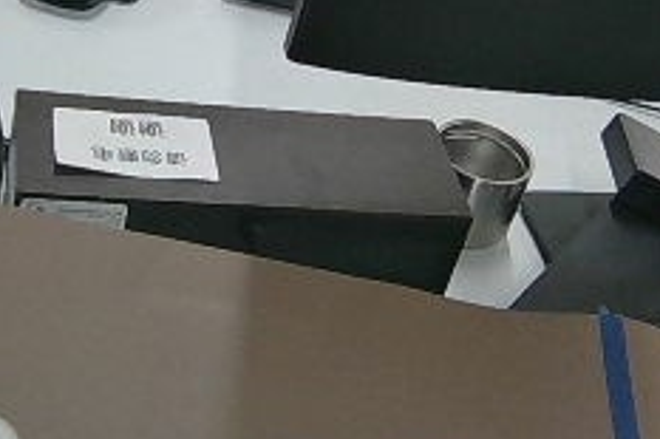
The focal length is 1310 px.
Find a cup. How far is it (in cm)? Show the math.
Position in the image: (491, 165)
Edge pixels: (481, 123), (506, 236)
Apparent span = sqrt((506 - 481)^2 + (236 - 123)^2) = 116 px
Real span: about 6.6 cm
Depth = focal length * real span / apparent span = 1310 * 6.6 / 116 = 74.5 cm
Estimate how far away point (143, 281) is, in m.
0.518
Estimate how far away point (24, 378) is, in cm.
46.6
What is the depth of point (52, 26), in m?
0.836
